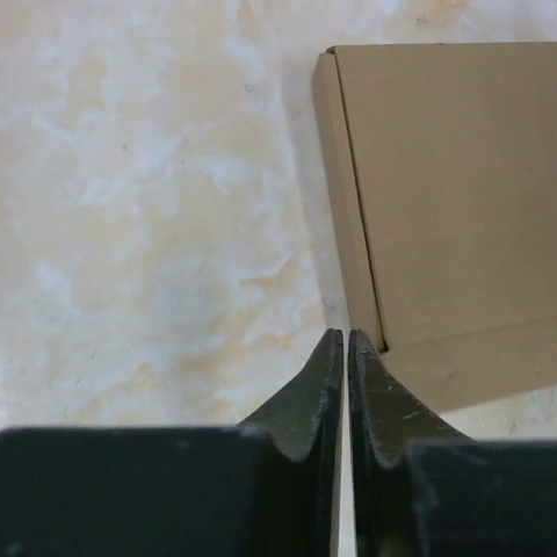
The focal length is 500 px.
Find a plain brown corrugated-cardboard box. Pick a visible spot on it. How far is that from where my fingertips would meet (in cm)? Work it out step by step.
Where the fingertips would meet: at (345, 344), depth ≈ 14.9 cm
Plain brown corrugated-cardboard box: at (520, 167), depth ≈ 23.3 cm
Ahead = object depth − fingertip depth = 23.3 − 14.9 = 8.4 cm
Right of the fingertips ≈ 8.1 cm
Down from the fingertips ≈ -7.1 cm
Straight-line distance = √(ahead² + right² + down²) = √(8.4² + 8.1² + (-7.1)²) = 13.7 cm
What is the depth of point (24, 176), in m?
0.212
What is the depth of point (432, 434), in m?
0.078
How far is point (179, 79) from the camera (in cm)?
23.1
